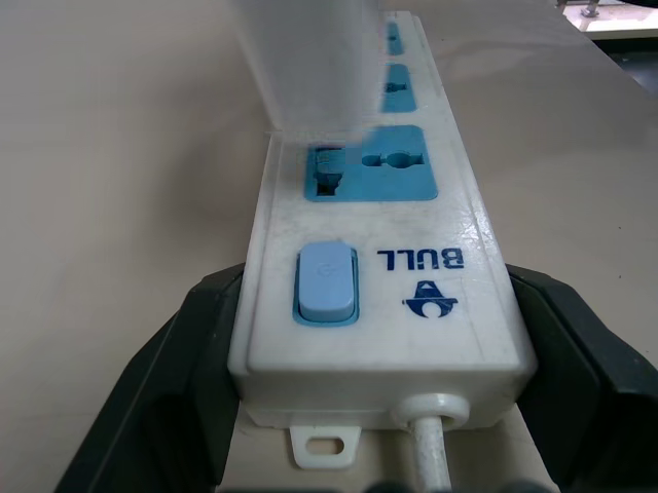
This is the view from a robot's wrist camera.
Depth reading at the surface at [543, 48]? -> approx. 22 centimetres
distance camera the blue switch -> approx. 8 centimetres
Roughly how far is the surface at [579, 262] from the surface at [4, 307] in the actual scene? -> approx. 17 centimetres
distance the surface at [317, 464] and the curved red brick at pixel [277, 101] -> not found
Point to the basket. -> not found
